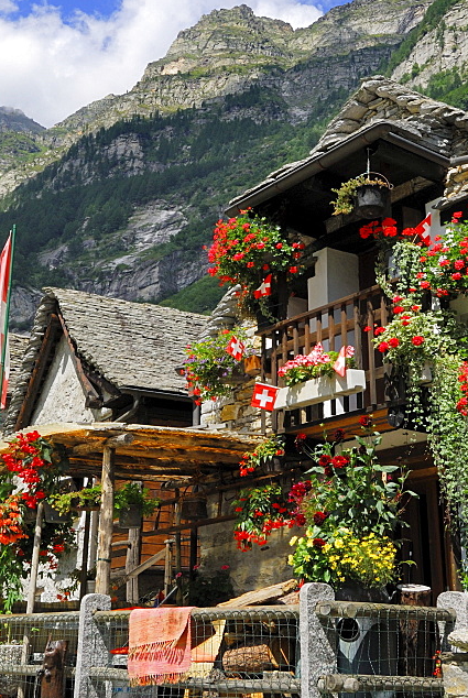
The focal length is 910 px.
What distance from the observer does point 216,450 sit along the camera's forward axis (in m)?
11.5

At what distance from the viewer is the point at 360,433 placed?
11204 mm

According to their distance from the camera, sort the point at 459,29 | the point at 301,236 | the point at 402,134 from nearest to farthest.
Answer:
the point at 402,134
the point at 301,236
the point at 459,29

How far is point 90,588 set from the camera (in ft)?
46.8

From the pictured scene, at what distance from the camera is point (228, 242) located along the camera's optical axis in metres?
12.6

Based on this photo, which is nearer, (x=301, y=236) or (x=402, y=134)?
(x=402, y=134)

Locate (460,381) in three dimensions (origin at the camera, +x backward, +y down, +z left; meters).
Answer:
(-9.97, 0.35, -2.50)

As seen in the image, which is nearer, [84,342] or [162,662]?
[162,662]

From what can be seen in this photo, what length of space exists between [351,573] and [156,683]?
80.0 inches

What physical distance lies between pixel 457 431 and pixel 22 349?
13479 mm

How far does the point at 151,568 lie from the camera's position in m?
15.9

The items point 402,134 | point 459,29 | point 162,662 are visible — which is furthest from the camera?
point 459,29

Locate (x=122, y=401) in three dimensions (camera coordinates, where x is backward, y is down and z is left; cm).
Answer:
(-1534, 87, 186)

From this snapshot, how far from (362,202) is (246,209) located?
2.06 meters

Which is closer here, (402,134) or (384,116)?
(402,134)

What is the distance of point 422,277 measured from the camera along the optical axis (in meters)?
10.5

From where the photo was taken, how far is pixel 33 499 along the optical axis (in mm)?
11139

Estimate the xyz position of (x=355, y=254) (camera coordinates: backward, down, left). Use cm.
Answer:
(-1279, -134, -172)

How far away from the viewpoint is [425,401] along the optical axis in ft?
33.7

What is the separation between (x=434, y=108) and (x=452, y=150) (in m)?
0.61

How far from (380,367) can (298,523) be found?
2416 millimetres

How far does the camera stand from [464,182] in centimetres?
1167

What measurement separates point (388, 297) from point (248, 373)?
319 centimetres
